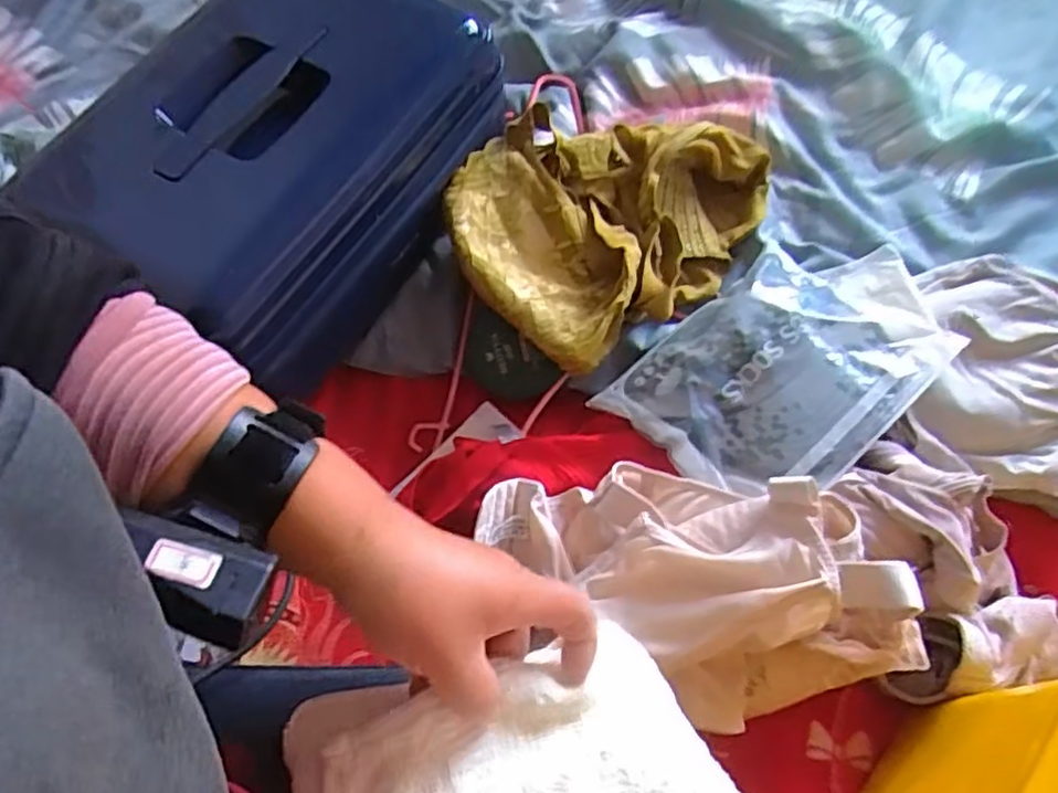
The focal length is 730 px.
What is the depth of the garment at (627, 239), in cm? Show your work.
Edge pixels: (445, 207), (766, 207)
Physical span ≈ 25.4 cm
Span in the image = 766 - 445 = 321 px
Distance from the camera = focal length × physical span / span in the image = 730 × 25.4 / 321 = 57.8 cm
